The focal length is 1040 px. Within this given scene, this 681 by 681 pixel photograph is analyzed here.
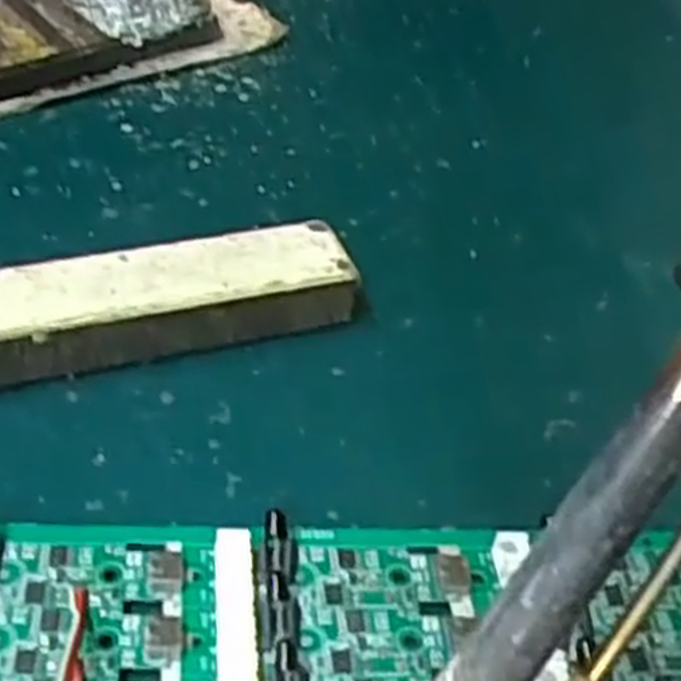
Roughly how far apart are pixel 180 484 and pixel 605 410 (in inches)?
4.57

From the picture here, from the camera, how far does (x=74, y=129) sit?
0.35m

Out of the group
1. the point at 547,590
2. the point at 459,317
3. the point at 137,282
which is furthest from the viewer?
the point at 459,317

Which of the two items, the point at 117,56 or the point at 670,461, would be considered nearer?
the point at 670,461

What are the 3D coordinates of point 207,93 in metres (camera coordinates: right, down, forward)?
(-0.050, -0.092, 0.383)

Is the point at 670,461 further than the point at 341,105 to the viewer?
No

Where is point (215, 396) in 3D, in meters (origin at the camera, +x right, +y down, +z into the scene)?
(-0.033, 0.015, 0.271)

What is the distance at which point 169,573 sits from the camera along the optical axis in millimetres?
224

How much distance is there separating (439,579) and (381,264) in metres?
0.12

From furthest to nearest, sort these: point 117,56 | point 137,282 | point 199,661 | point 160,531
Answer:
point 117,56 → point 137,282 → point 160,531 → point 199,661

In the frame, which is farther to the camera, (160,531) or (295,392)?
(295,392)

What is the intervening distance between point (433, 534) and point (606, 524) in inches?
2.98

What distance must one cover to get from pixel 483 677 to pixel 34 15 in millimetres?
311

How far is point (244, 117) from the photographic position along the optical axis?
375mm

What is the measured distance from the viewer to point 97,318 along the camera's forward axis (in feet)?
0.86

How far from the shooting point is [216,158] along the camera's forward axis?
352 millimetres

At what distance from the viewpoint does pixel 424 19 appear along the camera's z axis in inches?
17.91

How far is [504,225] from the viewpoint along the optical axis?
34.5 cm

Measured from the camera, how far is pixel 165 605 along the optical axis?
0.22m

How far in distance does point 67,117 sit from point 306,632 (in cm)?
21.3

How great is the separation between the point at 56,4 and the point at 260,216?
0.438 ft

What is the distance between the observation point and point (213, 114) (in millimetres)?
371

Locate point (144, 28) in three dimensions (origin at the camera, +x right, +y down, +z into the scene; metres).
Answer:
(-0.073, -0.116, 0.380)
